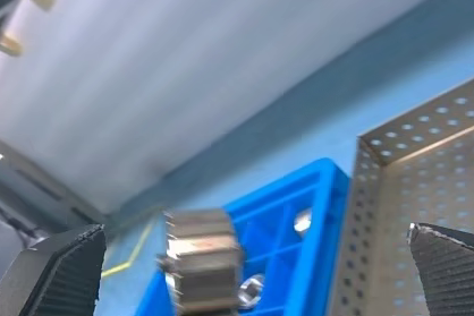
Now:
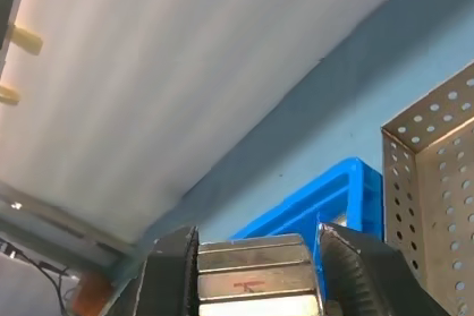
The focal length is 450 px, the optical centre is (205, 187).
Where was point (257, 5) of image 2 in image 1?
[267, 5]
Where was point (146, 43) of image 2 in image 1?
[155, 22]
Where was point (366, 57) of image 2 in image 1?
[359, 73]
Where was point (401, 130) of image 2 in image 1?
[375, 143]
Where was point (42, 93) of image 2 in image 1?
[44, 51]
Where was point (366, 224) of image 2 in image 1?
[329, 218]
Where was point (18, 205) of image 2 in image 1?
[0, 157]
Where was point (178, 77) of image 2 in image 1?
[180, 60]
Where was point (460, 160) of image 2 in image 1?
[421, 177]
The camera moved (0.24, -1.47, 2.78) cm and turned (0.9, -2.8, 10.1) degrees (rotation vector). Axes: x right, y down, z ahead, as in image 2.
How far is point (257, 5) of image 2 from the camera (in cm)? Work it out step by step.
In image 1: (267, 5)
Lens distortion: small
With the camera's turn undone = (267, 5) rotated by (-0.9, 2.8, -10.1) degrees = (257, 2)
Parallax in y = 2 - 5 = -3 px, too small to triangulate
Depth ~ 63.4 cm
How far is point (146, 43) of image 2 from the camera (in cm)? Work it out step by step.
In image 1: (155, 22)
Lens distortion: small
With the camera's turn undone = (155, 22) rotated by (-0.9, 2.8, -10.1) degrees = (150, 40)
Parallax in x = 150 - 146 = 4 px, too small to triangulate
Depth ~ 72.4 cm
